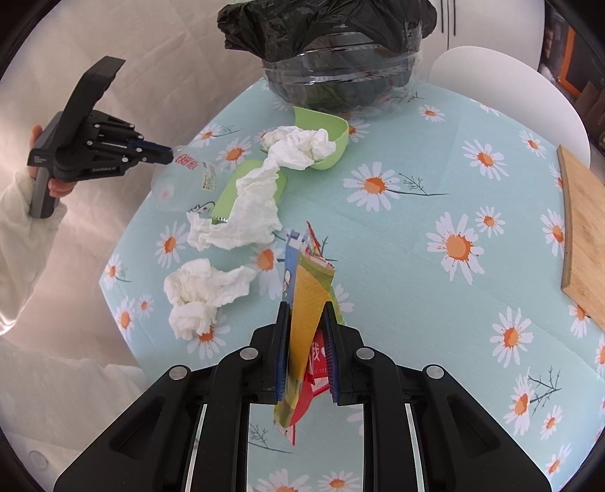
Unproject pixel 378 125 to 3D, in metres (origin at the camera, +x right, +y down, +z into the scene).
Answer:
(0.098, -0.163, 0.257)

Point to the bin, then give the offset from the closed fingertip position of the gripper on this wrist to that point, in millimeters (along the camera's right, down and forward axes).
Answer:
[340,72], offset (40, -226, 61)

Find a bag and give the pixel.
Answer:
(324, 27)

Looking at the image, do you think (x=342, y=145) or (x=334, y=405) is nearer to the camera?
(x=334, y=405)

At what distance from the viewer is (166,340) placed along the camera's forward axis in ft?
0.735

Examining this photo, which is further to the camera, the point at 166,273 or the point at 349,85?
the point at 166,273

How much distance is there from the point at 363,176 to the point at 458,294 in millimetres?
151

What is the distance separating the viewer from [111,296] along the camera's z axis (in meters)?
0.280

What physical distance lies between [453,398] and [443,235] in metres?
0.171

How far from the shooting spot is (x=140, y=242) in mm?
298

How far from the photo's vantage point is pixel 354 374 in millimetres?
71

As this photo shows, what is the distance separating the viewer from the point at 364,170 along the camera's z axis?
235 millimetres

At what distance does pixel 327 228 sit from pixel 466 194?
0.154 m

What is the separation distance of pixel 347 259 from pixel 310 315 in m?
0.128

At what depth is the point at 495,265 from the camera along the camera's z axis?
0.162 m

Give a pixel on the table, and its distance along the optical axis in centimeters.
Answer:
(434,197), 20.3 centimeters

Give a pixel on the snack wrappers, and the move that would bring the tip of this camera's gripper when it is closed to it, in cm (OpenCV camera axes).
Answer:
[306, 302], offset (0.1, -1.8, -4.4)

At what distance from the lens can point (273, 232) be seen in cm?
23.6

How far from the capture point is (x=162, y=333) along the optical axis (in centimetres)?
22.9

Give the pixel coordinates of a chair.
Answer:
(507, 90)

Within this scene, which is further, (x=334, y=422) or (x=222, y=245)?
(x=222, y=245)

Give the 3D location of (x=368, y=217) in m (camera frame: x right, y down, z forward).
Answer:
(0.063, -0.032, 0.214)

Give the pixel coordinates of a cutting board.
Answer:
(582, 226)
